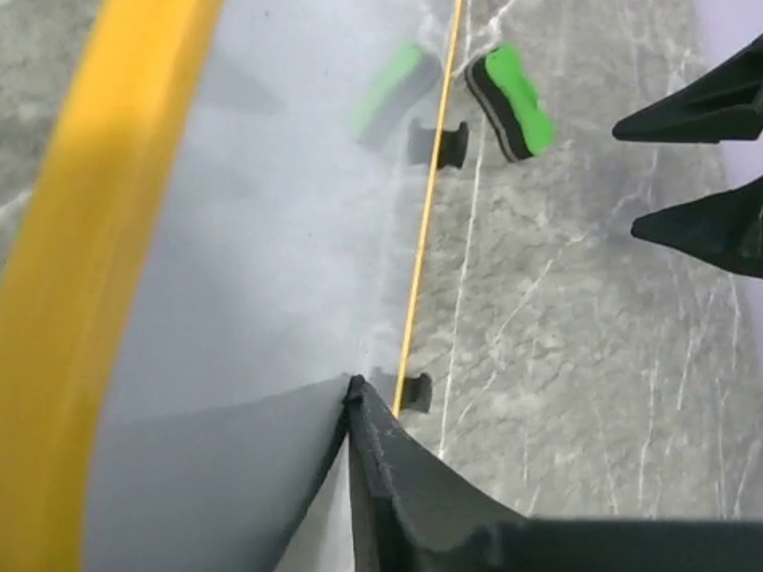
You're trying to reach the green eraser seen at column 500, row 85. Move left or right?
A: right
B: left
A: right

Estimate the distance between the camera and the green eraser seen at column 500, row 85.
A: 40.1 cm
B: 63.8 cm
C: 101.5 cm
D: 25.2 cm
A: 40.1 cm

